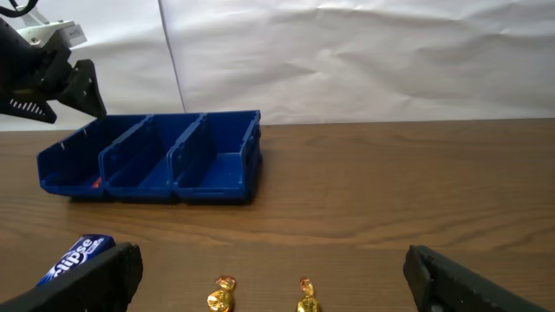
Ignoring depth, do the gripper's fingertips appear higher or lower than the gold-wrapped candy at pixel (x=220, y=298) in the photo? In the photo, the gripper's fingertips appear higher than the gold-wrapped candy at pixel (x=220, y=298).
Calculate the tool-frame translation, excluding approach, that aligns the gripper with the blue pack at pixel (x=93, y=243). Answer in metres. The alignment correction needed for the blue pack at pixel (x=93, y=243) in gripper coordinates is 0.208 metres to the left and 0.160 metres down.
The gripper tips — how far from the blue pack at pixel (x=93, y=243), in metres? Close to 0.305 metres.
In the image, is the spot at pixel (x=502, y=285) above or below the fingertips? In the image, the spot at pixel (x=502, y=285) is below the fingertips.
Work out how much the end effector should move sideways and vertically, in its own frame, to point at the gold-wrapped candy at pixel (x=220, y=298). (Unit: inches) Move 2.1 inches to the left and 6.6 inches down.
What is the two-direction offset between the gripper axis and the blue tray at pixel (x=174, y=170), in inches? In the gripper frame, pointing the fingers straight at the blue tray at pixel (x=174, y=170) calls for a shift of 5.5 inches to the left and 4.7 inches down.
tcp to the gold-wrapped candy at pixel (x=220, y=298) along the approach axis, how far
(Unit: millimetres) 97 millimetres along the approach axis.
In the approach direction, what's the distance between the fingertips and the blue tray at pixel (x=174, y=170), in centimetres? I'd say 24.9 centimetres.
